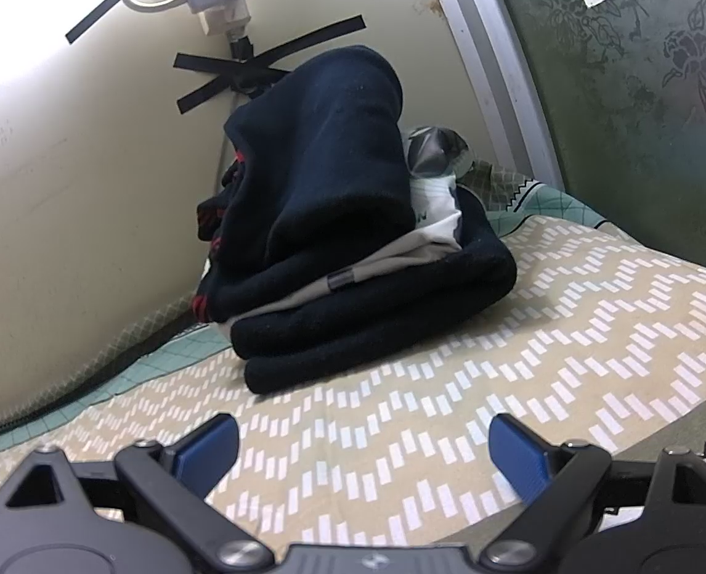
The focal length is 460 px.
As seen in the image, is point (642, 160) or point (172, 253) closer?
point (642, 160)

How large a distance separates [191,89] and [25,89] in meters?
0.20

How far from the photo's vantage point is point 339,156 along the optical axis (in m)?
0.27

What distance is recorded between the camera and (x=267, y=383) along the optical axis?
0.892 feet

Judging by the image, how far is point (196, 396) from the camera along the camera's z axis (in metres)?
0.32

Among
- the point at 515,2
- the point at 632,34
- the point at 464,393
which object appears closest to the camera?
the point at 464,393

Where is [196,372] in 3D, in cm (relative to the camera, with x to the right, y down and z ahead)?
(-13.0, 6.8, 35.8)

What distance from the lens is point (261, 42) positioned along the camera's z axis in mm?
446

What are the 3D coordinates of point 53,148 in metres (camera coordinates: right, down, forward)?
(-0.320, -0.151, 0.396)

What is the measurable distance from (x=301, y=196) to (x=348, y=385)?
0.11 metres

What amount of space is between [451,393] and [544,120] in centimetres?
35.5

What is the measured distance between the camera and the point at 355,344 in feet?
0.85

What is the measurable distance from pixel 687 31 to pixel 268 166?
0.984 ft

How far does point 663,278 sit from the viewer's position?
21.0 cm

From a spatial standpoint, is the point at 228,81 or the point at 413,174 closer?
the point at 413,174

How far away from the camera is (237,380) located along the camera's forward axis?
0.32m

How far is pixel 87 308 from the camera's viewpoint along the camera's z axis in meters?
0.47

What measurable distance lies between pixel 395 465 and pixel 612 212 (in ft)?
1.13

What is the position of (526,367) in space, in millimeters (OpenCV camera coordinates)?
(81, 37, 201)

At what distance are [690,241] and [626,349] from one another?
19.8 cm

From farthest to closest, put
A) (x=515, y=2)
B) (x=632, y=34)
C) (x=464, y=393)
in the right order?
(x=515, y=2) → (x=632, y=34) → (x=464, y=393)

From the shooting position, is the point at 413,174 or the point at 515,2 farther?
the point at 515,2

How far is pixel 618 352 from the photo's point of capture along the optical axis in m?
0.18
